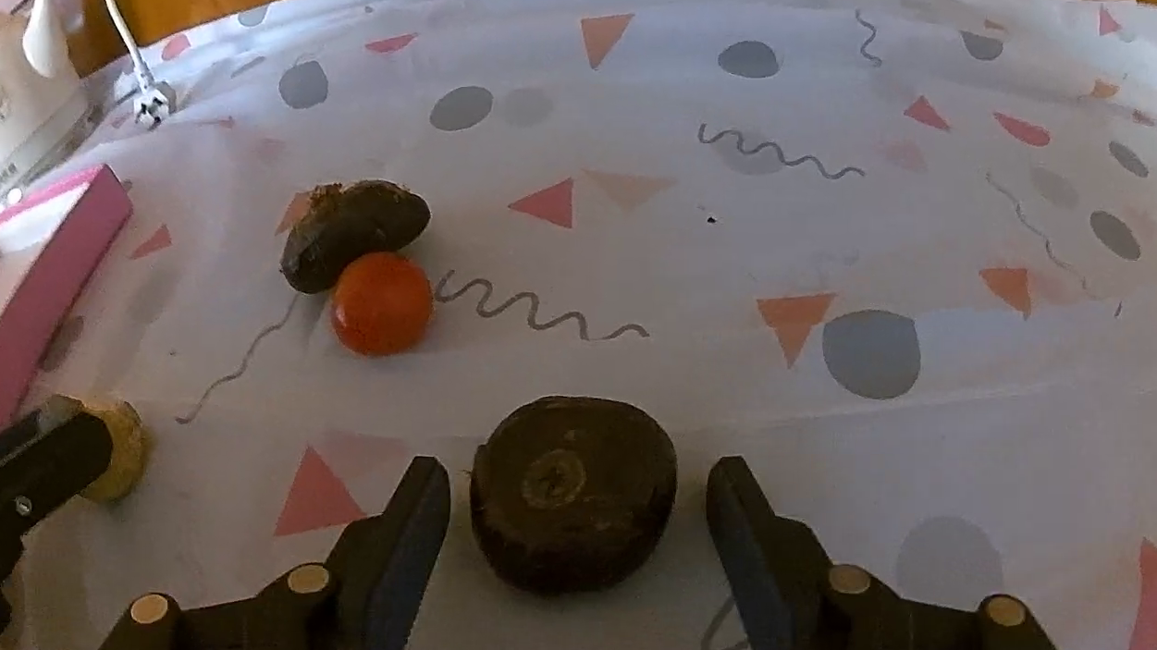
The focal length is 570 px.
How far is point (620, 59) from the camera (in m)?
0.253
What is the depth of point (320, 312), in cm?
17.2
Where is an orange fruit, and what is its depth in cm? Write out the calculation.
Pixel: (381, 293)
Endpoints: (382, 251), (382, 354)
Apparent size = 354 - 251 = 103 px
Actual size: about 2.9 cm
Depth = focal length * actual size / apparent size = 570 * 2.9 / 103 = 16.0 cm
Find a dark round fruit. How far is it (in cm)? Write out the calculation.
Pixel: (576, 477)
Endpoints: (470, 496), (674, 496)
Apparent size = 674 - 470 = 204 px
Actual size: about 4.0 cm
Depth = focal length * actual size / apparent size = 570 * 4.0 / 204 = 11.2 cm
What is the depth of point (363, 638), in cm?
6.4
